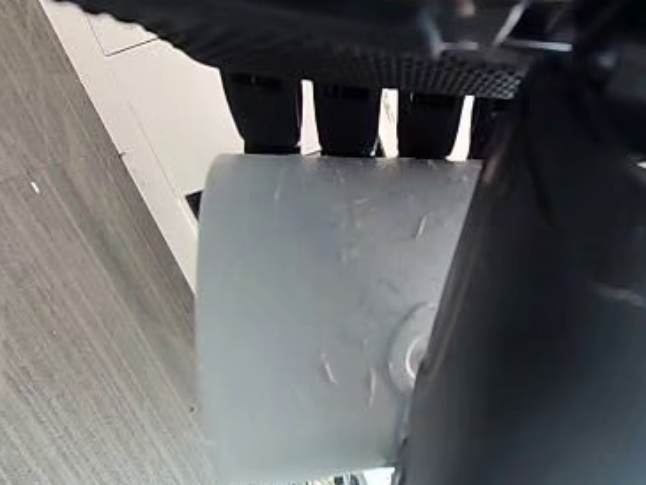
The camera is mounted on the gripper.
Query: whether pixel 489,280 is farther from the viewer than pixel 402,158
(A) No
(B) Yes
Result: (A) No
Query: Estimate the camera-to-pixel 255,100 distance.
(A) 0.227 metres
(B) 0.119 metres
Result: (B) 0.119 metres
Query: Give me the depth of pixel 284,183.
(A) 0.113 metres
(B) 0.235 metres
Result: (A) 0.113 metres
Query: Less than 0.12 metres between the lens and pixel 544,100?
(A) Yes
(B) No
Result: (A) Yes
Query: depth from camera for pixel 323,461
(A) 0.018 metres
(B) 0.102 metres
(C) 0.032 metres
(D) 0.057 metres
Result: (B) 0.102 metres
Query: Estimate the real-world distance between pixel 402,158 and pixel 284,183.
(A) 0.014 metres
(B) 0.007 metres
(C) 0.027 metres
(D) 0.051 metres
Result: (C) 0.027 metres
